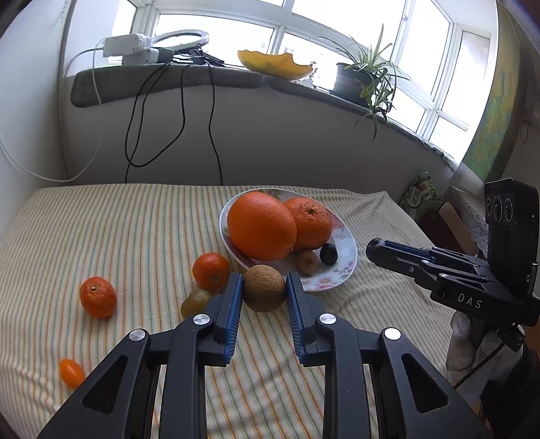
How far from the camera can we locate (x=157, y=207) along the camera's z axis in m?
0.274

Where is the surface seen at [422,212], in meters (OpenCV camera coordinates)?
(0.645, -0.032, 0.740)

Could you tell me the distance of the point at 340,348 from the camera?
0.061m

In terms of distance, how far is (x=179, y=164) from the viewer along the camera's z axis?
44.2 centimetres

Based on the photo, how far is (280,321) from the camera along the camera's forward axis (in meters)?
0.195

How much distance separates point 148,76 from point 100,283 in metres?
0.382

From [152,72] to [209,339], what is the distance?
0.452 m

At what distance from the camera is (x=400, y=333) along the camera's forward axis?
63 mm

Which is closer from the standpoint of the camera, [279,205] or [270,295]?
[270,295]

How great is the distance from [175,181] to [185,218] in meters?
0.237

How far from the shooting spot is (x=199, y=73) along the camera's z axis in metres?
0.334

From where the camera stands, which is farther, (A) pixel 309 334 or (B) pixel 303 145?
(B) pixel 303 145

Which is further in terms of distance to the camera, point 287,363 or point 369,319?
point 369,319

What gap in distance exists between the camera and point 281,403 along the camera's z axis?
0.128 meters

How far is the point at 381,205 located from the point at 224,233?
383mm

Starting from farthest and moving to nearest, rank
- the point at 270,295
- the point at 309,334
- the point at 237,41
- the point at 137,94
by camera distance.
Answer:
1. the point at 237,41
2. the point at 137,94
3. the point at 270,295
4. the point at 309,334

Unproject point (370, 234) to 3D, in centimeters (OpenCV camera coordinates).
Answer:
(18.4, 2.6, 36.3)

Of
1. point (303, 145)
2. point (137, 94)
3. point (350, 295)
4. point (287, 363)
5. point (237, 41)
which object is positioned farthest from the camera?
point (237, 41)

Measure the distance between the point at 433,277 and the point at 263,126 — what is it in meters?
0.443

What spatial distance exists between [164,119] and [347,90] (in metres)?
0.494

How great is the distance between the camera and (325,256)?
0.252 m

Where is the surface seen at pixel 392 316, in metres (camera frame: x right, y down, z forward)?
(0.160, 0.124, 0.225)

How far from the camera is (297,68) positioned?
388 millimetres
